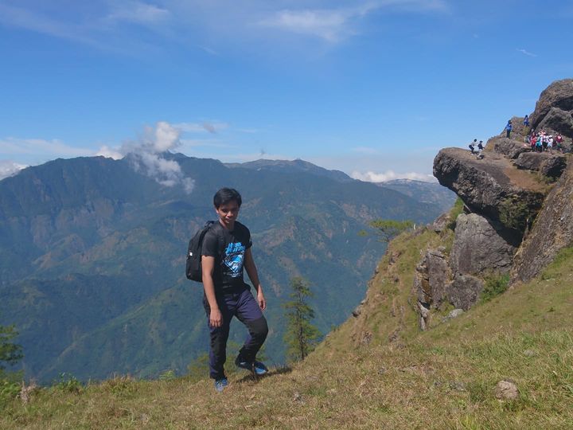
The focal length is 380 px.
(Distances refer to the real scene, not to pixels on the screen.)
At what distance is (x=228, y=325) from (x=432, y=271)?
81.8ft

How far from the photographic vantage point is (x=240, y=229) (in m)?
7.84

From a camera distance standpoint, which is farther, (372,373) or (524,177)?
(524,177)

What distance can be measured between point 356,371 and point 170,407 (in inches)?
131

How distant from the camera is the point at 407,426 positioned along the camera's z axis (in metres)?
4.21

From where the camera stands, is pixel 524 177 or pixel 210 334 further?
pixel 524 177

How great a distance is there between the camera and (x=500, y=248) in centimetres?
2456

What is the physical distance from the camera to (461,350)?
7031mm

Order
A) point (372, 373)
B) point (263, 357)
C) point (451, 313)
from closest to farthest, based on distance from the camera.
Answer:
point (372, 373)
point (451, 313)
point (263, 357)

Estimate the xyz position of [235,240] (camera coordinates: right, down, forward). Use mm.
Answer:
(-997, 494, 7590)

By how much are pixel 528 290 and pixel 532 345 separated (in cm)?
1343

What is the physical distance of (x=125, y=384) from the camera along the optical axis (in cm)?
909

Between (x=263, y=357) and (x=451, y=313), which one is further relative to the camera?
(x=263, y=357)

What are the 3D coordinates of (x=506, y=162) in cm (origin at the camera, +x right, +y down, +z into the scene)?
(1561, -370, 2730)

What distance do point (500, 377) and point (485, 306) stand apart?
15.8 m

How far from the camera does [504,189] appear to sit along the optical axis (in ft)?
79.0

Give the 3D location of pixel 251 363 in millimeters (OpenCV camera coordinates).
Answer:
(-731, 3134, 8125)

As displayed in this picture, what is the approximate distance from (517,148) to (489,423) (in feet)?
96.4

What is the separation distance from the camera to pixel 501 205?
24.0m

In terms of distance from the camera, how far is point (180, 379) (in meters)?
9.86

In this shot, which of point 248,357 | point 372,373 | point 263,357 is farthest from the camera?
point 263,357

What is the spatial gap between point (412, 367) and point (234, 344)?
52.1 metres

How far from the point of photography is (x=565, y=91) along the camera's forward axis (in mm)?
34438
